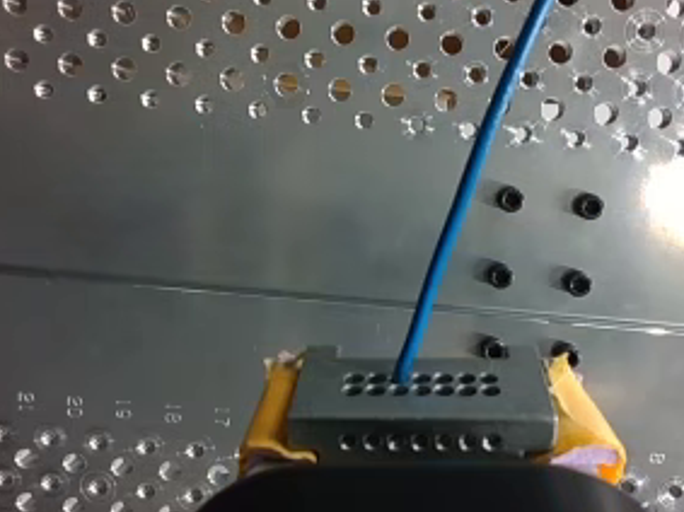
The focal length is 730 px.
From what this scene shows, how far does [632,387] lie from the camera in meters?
0.28

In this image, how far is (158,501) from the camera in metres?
0.31

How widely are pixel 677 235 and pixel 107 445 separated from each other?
0.24 m

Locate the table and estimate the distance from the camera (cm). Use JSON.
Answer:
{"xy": [134, 218], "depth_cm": 29.1}

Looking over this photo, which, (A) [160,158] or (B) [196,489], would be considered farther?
(B) [196,489]

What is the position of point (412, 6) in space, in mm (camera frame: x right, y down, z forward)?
(26, -91, 267)

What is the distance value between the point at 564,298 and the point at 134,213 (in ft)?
0.56

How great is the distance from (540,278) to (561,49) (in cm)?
8.6

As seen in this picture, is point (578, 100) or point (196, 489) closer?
point (578, 100)

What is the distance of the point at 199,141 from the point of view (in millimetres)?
283

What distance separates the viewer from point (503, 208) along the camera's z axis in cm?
27.3

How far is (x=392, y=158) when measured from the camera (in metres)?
0.28

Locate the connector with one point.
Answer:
(424,385)

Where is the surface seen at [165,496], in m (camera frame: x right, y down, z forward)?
(-0.074, 0.101, 0.310)

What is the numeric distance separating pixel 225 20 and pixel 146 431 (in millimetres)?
166

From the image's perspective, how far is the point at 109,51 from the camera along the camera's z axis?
11.05 inches

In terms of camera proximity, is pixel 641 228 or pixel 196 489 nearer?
pixel 641 228

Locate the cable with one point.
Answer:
[458, 218]

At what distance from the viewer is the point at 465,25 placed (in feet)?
0.88

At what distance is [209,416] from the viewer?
11.91 inches
